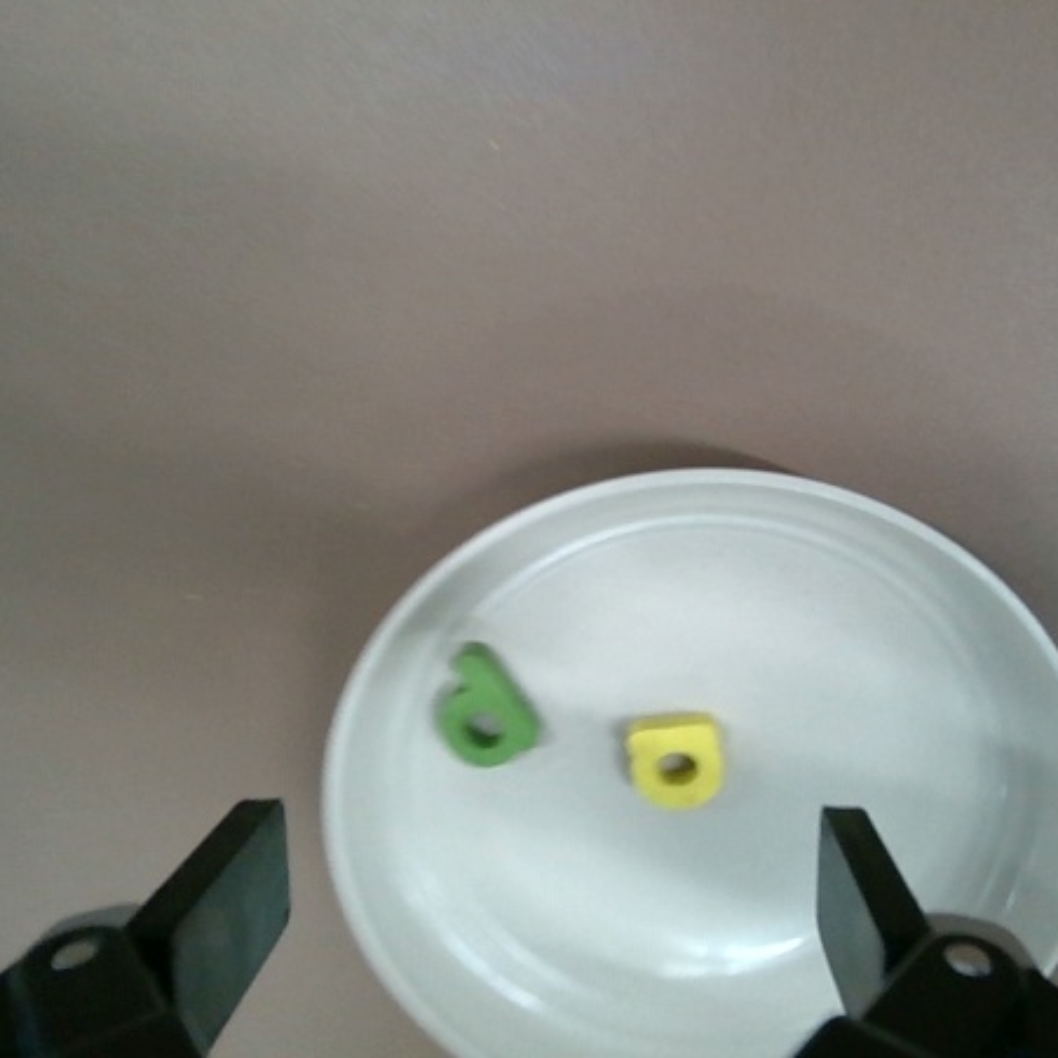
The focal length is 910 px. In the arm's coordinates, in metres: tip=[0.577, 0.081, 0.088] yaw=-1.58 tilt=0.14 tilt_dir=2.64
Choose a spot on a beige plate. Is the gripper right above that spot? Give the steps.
Beige plate: at (897, 613)
Where the gripper would land: (597, 651)
Error right in the picture ≈ 0.078 m
Error up in the picture ≈ 0.013 m
Picture right, in the arm's axes = (cos(yaw), sin(yaw)) = (cos(-1.58), sin(-1.58)) = (-0.009, -1.000)
Picture up, in the arm's axes = (-sin(yaw), cos(yaw)) = (1.000, -0.009)
Move = error right · picture right + error up · picture up = 0.078 · (-0.009, -1.000) + 0.013 · (1.000, -0.009) = (0.012, -0.078) m
New position = tip + move = (0.577, 0.081) + (0.012, -0.078) = (0.589, 0.003) m
Distance to move = √(0.012² + (-0.078)²) = 0.079 m
Lined up (within 0.02 m)? 0.079 ≥ 0.02, so no
